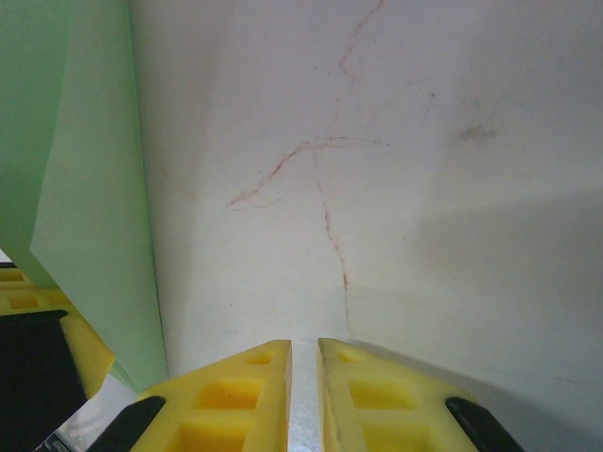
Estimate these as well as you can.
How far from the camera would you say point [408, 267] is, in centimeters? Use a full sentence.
Measured from the camera, point [408, 267] is 8.2 cm away.
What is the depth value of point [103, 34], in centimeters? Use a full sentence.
The range from the camera to point [103, 34] is 12.5 cm.
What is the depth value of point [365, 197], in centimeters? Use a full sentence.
The estimated depth of point [365, 197] from the camera is 8.5 cm.
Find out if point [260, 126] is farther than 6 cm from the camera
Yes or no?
yes
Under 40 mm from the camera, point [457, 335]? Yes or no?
no
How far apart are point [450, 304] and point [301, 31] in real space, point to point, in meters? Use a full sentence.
Measured in 3D, the distance from point [450, 304] to point [301, 31] is 0.069 m.
